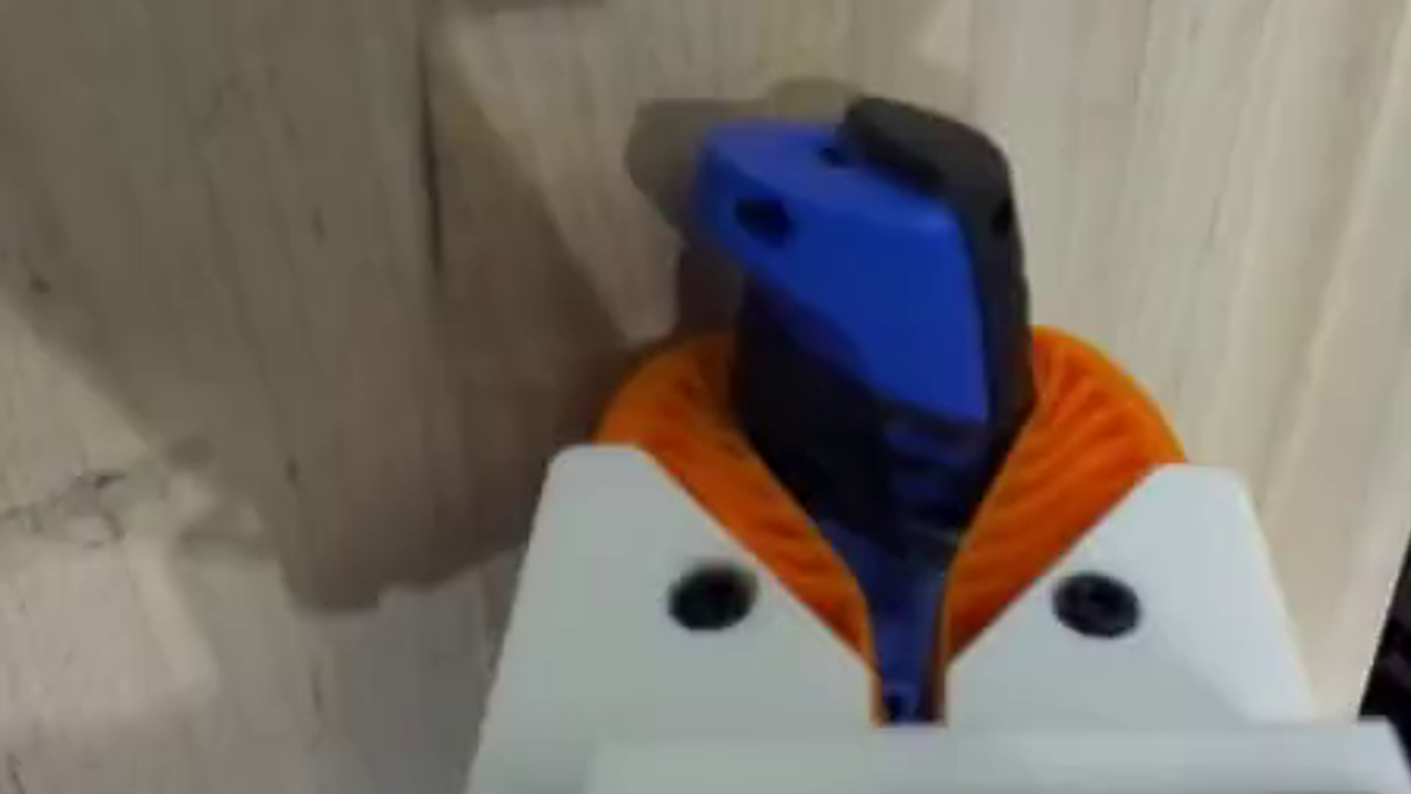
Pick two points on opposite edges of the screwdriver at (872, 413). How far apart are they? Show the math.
Actual size ≈ 4.2 cm
Edge pixels: (748, 437), (1026, 384)
Size in pixels = √((1026 - 748)² + (437 - 384)²) = 283 px
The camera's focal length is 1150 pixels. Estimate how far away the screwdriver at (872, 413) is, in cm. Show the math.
Depth = focal length × actual size / size in pixels = 1150 × 4.2 / 283 = 17.1 cm
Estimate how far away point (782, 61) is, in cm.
18.0
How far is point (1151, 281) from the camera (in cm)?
25.8
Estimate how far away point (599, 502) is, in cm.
15.3
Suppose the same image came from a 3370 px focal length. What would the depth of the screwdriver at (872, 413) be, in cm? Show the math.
Depth = focal length × actual size / size in pixels = 3370 × 4.2 / 283 = 50.0 cm
